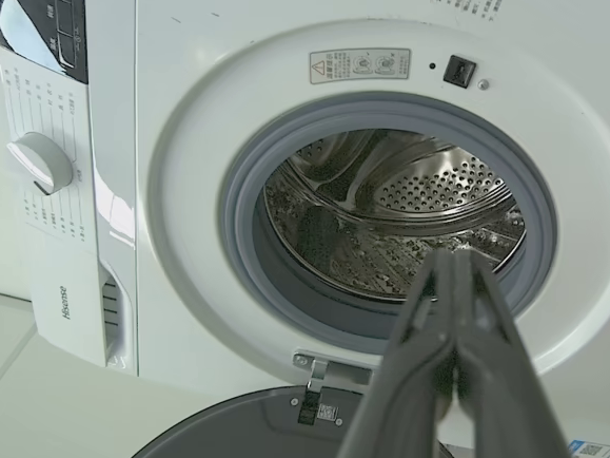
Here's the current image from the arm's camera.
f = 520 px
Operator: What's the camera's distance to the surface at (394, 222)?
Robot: 997 millimeters.
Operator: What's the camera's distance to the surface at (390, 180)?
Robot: 945 millimeters.
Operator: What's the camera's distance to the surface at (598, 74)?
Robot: 368 millimeters.
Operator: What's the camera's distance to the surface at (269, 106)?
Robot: 475 millimeters.
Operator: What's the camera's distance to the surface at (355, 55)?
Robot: 428 millimeters.
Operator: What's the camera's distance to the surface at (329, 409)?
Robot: 644 millimeters.
